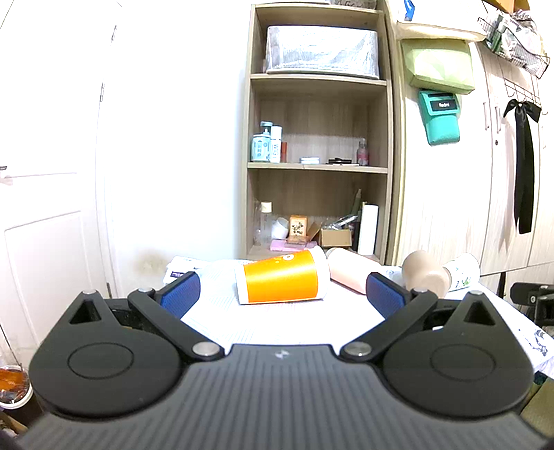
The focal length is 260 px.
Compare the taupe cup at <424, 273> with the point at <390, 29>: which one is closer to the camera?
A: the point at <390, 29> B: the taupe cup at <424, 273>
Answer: B
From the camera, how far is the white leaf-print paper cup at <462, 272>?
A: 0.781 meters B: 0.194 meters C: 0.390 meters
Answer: C
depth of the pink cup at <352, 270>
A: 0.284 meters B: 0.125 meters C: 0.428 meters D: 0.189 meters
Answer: C
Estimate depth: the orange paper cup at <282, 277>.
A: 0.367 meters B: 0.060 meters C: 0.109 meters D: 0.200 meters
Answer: A
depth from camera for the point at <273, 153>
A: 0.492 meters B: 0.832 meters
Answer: B
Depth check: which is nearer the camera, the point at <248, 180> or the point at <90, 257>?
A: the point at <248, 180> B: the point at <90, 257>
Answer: A
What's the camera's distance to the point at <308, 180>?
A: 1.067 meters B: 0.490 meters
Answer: A
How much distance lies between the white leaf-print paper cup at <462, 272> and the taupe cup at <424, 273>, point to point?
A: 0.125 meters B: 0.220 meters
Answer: A
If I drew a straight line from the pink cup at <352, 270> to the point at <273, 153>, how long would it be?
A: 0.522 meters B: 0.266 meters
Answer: A
